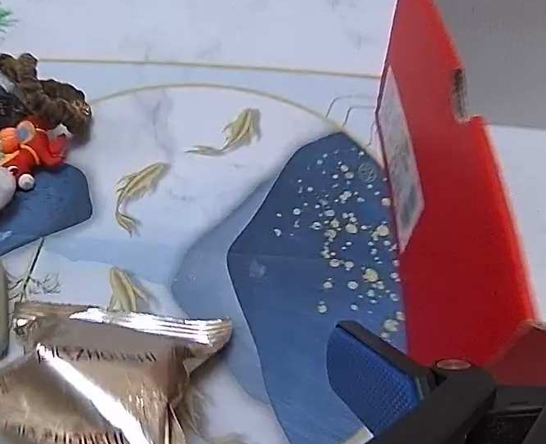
[request] Is the surface at (170, 280) nearer the camera than the surface at (471, 343), or is it the reverse?
[reply] the surface at (471, 343)
[request] Is the surface at (400, 105) nearer the camera than the surface at (356, 432), or is it the reverse?
[reply] the surface at (356, 432)
[request] Is the surface at (134, 191) nearer the camera than the surface at (175, 334), or is it the reverse?
[reply] the surface at (175, 334)
[request] dist the surface at (134, 191) to the surface at (175, 334)?
[reply] 9.6 centimeters
[request] How far off is the surface at (314, 325) from whoever took this picture?
[reply] 28.0 centimeters
[request] how far is it the surface at (314, 325) to the surface at (471, 343)
[reply] 9.3 centimeters
